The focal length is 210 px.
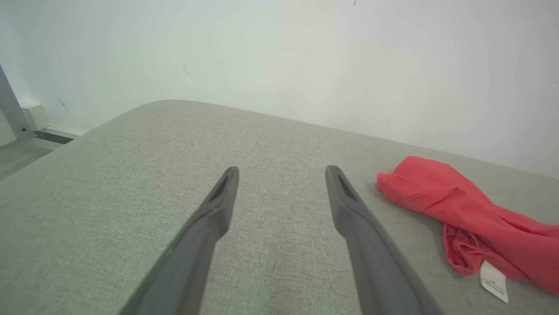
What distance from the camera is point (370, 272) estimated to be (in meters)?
0.06

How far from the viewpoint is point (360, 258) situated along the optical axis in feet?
0.23

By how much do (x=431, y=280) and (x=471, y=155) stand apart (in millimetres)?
630

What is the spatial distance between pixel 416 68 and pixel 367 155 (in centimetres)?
35.2

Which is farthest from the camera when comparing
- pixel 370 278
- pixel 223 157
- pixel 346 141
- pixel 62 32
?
pixel 62 32

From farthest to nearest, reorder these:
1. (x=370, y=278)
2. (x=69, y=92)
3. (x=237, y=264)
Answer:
(x=69, y=92), (x=237, y=264), (x=370, y=278)

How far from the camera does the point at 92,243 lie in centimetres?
17.7

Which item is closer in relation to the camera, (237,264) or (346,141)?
(237,264)

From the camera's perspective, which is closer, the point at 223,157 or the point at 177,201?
the point at 177,201

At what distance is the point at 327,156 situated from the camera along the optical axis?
1.077 ft

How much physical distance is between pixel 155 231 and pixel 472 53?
0.74m

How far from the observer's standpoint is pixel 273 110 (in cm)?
62.2

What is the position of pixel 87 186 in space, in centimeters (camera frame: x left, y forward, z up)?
(21.2, 22.4, -2.3)

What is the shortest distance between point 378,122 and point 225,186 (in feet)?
2.01

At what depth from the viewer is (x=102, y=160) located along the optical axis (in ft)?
0.86

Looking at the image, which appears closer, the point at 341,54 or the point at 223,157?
the point at 223,157

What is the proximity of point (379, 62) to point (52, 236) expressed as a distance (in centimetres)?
66.0

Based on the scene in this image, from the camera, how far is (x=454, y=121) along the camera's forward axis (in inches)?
22.76

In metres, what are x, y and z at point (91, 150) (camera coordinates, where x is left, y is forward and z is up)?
(0.255, 0.278, 0.021)

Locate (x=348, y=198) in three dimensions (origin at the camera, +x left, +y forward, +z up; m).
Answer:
(-0.028, 0.085, -0.013)

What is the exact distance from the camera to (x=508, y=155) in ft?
1.99

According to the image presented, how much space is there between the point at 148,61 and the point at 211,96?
19.8 centimetres

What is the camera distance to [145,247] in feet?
0.59
